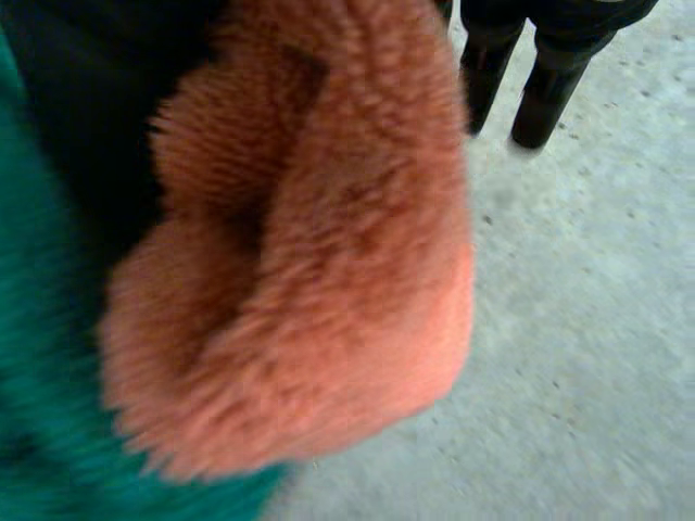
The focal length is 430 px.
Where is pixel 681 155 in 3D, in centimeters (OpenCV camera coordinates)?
(40.9, -12.3, 51.3)

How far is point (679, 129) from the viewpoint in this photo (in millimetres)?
512

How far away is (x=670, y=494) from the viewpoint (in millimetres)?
539

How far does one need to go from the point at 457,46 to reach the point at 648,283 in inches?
14.71

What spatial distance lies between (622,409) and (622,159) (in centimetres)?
31.3

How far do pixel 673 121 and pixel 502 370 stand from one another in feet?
1.20

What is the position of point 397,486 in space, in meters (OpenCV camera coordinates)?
(0.069, 0.294, 0.544)

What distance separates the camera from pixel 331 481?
0.55 metres

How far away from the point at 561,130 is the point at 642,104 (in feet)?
0.33

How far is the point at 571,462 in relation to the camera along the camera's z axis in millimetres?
539

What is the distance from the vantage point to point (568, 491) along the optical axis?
1.776ft

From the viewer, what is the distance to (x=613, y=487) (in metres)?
0.54

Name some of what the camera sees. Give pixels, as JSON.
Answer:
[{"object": "orange cloth", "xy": [316, 272]}]

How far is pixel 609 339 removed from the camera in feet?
1.73

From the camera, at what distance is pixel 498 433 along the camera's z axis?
1.764 feet
